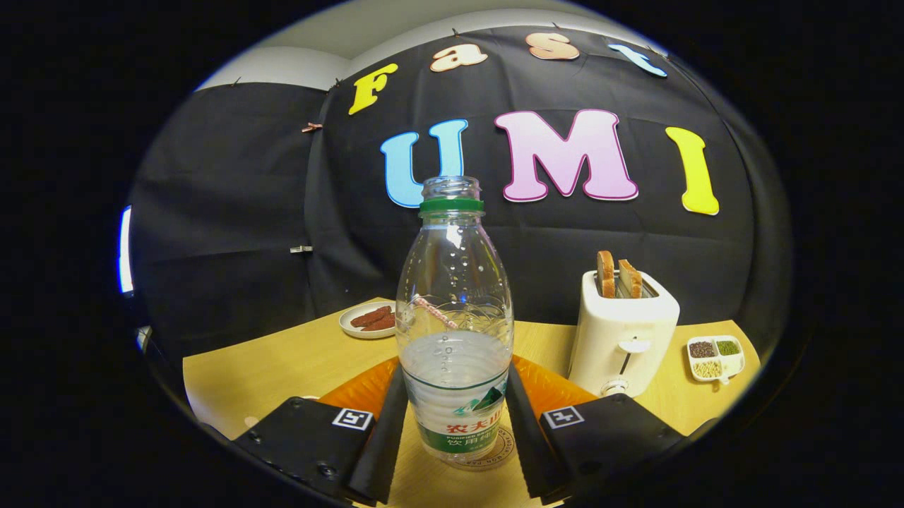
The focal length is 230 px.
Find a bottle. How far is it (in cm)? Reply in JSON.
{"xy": [453, 298], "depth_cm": 9.6}
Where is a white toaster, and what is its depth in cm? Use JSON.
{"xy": [626, 325], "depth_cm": 17.7}
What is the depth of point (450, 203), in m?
0.100
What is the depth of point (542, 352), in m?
0.356
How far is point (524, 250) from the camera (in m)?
0.568
